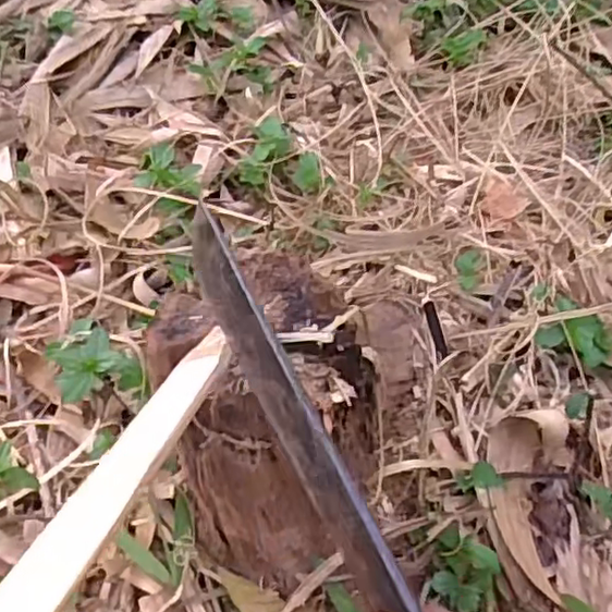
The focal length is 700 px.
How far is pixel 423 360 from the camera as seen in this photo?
0.580m

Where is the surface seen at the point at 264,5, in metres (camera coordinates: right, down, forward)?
(-0.058, -0.418, 0.972)

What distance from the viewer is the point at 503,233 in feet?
2.320

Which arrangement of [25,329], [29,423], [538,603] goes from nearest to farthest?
[538,603], [29,423], [25,329]

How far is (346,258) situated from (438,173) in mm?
156

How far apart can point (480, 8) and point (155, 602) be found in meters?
0.795

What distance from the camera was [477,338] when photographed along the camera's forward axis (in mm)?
606

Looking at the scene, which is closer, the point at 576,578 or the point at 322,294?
the point at 322,294

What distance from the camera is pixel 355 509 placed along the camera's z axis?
12.14 inches

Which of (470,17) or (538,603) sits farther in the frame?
(470,17)

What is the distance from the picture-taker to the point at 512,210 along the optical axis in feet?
2.411

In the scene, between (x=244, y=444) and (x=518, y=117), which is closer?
(x=244, y=444)

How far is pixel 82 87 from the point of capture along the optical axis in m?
0.936

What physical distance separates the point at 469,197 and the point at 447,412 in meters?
0.283

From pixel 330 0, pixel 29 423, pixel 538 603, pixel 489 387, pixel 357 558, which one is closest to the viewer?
pixel 357 558

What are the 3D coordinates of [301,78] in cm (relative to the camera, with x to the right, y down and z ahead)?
(-0.6, -29.6, 91.1)

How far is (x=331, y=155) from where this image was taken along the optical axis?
2.753ft

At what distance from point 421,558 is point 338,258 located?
33.5 centimetres

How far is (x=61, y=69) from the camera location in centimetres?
95.4

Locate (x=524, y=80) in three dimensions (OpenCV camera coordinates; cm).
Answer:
(26.1, -27.0, 83.5)

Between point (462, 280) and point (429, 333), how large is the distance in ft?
0.323

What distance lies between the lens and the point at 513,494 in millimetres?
543

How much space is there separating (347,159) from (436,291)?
0.244 meters
